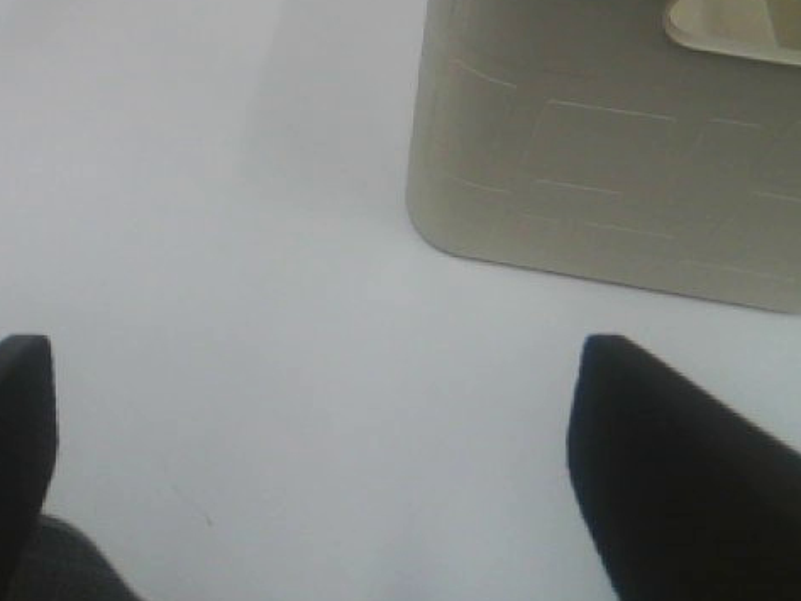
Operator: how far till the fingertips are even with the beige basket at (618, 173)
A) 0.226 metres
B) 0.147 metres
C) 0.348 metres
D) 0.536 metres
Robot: A
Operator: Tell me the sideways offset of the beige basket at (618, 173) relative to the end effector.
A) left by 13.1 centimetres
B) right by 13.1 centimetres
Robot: B
